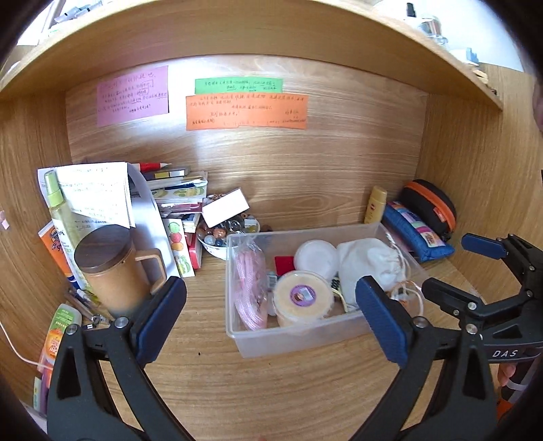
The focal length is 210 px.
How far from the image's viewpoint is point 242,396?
0.162 meters

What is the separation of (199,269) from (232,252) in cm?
10.2

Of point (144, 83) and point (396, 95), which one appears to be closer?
point (144, 83)

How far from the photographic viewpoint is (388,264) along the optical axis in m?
0.228

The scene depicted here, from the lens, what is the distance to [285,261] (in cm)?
31.2

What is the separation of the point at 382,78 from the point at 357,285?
424 mm

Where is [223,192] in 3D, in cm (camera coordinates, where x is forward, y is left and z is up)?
(37.8, 8.9, 5.0)

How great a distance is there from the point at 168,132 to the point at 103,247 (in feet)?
0.700

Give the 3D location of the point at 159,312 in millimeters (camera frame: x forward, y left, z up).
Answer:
(75, 49, -41)

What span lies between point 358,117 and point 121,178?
1.325ft

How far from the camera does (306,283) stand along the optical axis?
0.227m

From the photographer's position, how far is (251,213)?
41.0 centimetres

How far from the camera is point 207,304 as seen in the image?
0.273m

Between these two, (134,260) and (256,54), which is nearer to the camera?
(134,260)

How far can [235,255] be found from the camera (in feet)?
0.869

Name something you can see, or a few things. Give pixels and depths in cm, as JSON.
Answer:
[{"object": "white round lid", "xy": [316, 256], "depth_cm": 29.0}, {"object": "blue patchwork pouch", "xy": [418, 233], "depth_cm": 33.0}, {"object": "brown lidded mug", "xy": [111, 271], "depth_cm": 18.0}, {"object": "bag", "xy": [251, 288], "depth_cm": 22.0}, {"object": "purple label", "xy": [303, 296], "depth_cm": 21.3}, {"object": "white drawstring pouch", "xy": [370, 263], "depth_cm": 23.8}]

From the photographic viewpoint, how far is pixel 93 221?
221 mm

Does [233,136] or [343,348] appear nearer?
[343,348]
